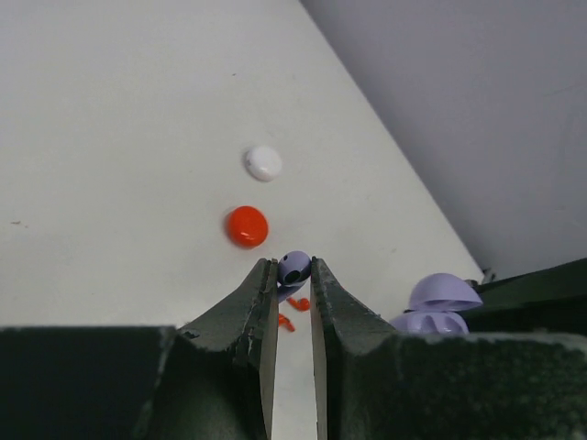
Input: Tell me how far into the scene point <169, 287> sits, measured from the camera.
[1] 13.6in [2] 6.5in
Output: 1
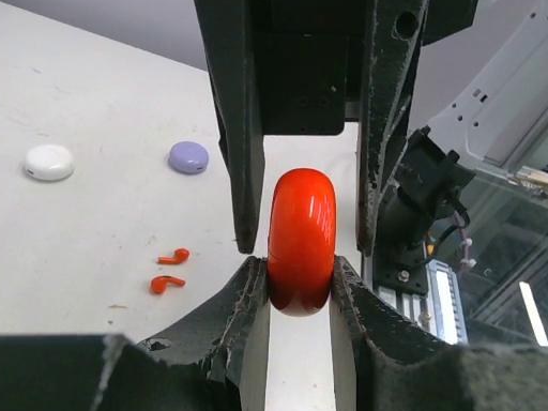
Input: Tell me how far into the scene point <313, 104> sits, measured from the camera.
[1] 4.0in [2] 7.7in [3] 2.0in
Output: 2
